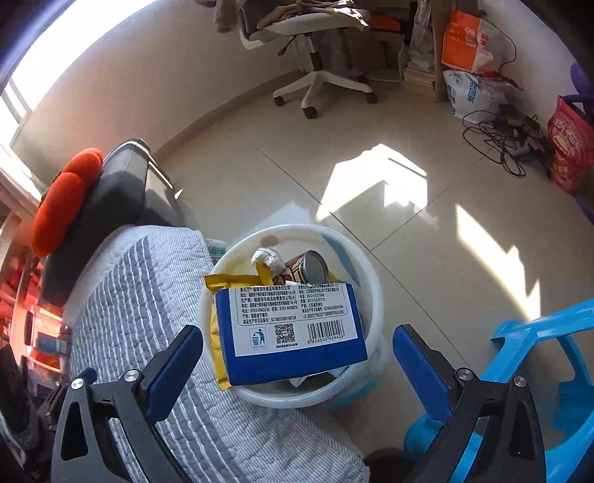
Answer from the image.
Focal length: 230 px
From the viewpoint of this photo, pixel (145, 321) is 30 centimetres away.
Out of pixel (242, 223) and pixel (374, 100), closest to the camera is pixel (242, 223).
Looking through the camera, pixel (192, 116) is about 117 centimetres away.
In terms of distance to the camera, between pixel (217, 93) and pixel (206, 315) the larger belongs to pixel (217, 93).
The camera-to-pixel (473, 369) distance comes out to 34 centimetres.
